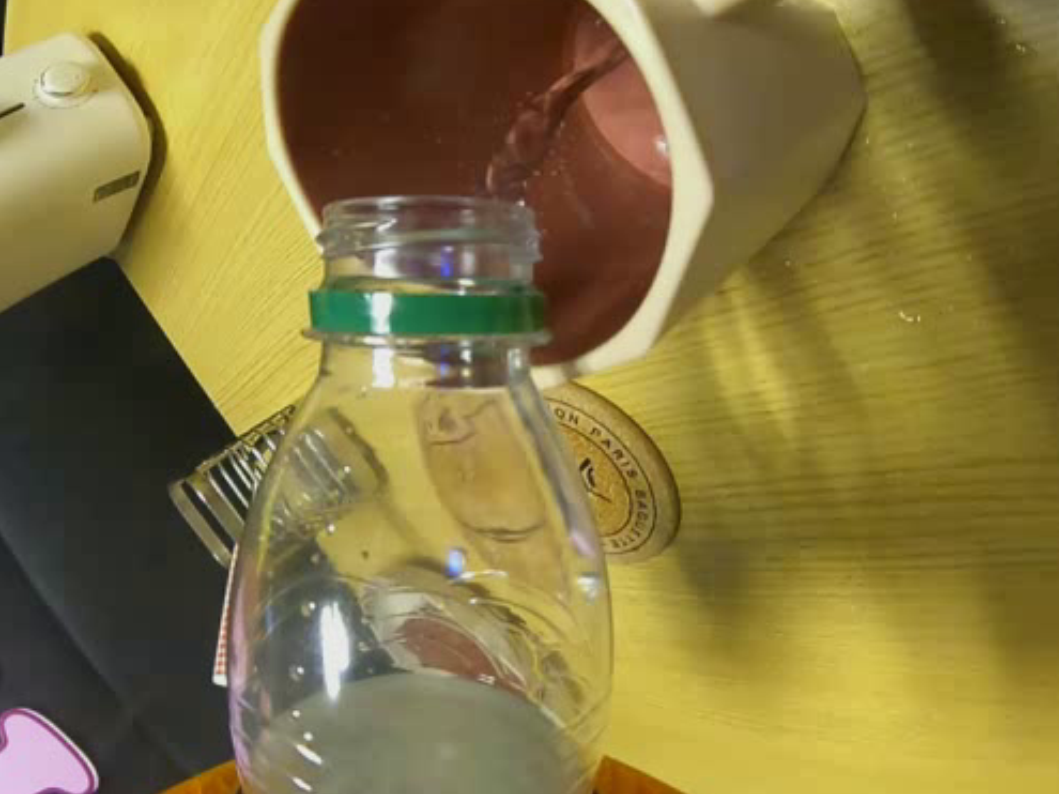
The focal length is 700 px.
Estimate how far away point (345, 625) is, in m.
0.09
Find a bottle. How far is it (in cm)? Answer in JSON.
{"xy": [420, 651], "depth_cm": 8.8}
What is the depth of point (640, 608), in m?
0.33
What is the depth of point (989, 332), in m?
0.14
